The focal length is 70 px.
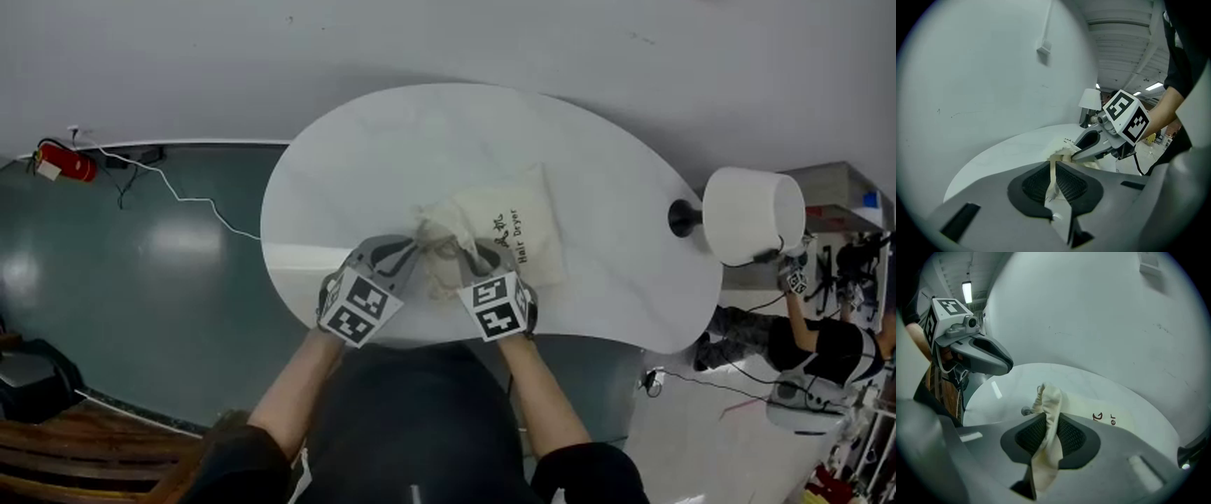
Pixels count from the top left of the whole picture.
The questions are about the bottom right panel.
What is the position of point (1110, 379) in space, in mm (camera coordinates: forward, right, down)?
(325, 296, 15)

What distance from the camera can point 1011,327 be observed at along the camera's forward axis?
77.6 centimetres

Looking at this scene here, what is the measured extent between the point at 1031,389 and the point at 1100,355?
35.6 centimetres

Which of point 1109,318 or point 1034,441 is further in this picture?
point 1109,318

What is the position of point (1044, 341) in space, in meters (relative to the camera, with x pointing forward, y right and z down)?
(0.528, -0.070, -0.268)

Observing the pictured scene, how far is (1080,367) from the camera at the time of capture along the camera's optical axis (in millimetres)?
424

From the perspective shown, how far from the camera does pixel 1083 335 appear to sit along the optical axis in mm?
331

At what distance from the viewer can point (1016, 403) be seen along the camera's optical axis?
233 mm

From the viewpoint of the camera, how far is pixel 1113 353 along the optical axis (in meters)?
0.27

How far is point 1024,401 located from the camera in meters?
0.24

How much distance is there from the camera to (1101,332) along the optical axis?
27.2 centimetres

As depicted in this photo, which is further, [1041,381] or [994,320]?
[994,320]

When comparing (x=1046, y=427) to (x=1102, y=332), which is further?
(x=1102, y=332)

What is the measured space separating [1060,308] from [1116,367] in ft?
1.42

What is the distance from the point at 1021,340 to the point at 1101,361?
2.568 ft

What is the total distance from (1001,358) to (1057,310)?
0.44 m

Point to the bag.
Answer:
(1107, 419)

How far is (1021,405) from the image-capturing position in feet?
0.75
